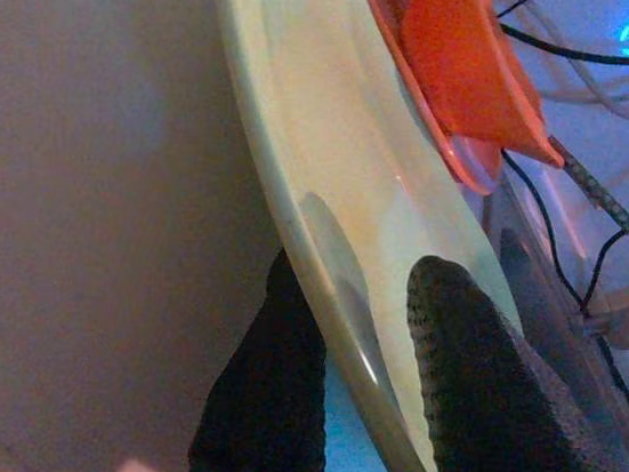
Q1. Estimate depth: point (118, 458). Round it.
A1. I'd say 8 cm.

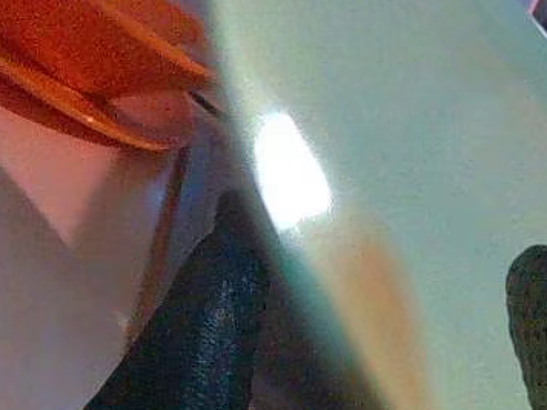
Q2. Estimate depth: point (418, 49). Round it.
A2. I'd say 19 cm.

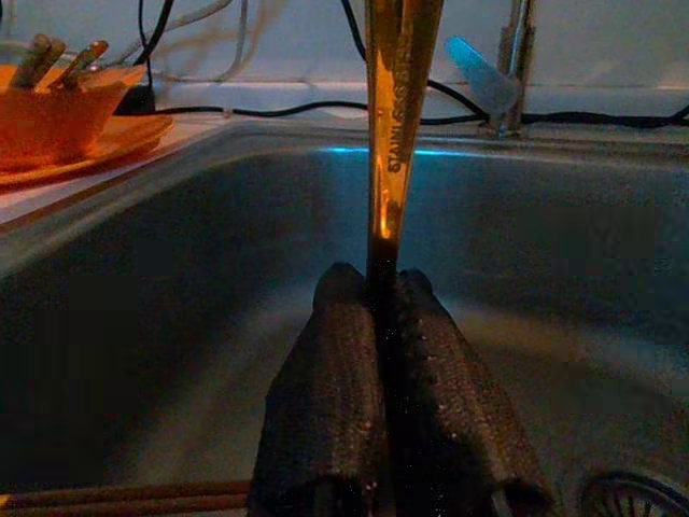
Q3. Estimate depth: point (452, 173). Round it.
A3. I'd say 37 cm.

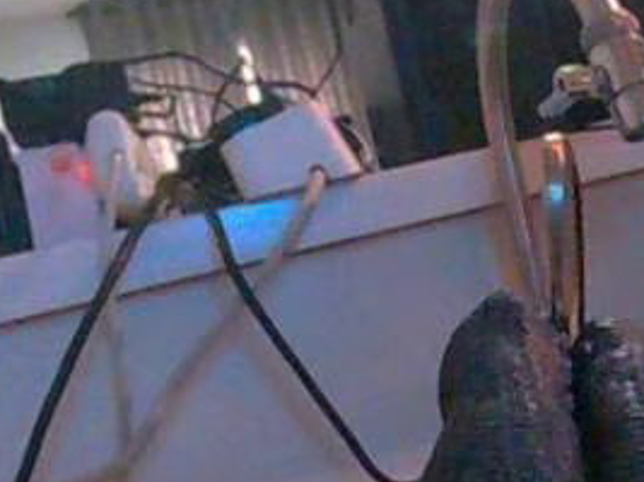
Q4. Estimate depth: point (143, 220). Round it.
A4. I'd say 56 cm.

